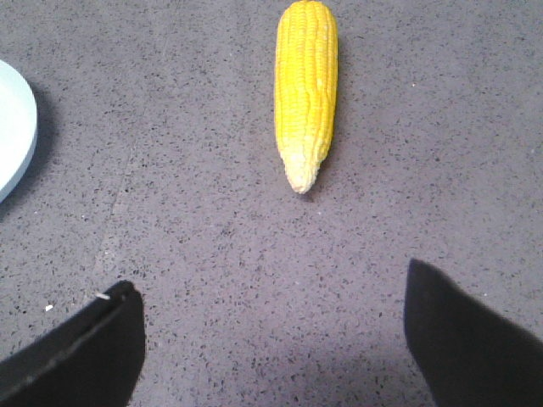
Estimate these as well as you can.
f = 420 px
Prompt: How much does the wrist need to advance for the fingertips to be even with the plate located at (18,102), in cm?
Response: around 25.1 centimetres

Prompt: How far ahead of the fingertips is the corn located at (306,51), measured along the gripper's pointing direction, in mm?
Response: around 243 millimetres

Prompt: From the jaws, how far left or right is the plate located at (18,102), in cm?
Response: left 21.0 centimetres

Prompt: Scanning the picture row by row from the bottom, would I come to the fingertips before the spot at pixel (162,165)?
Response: yes

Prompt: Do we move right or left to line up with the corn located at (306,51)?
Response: right

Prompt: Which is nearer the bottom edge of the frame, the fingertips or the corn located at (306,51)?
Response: the fingertips

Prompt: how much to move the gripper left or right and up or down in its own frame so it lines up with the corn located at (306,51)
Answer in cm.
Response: right 2.4 centimetres and up 6.0 centimetres

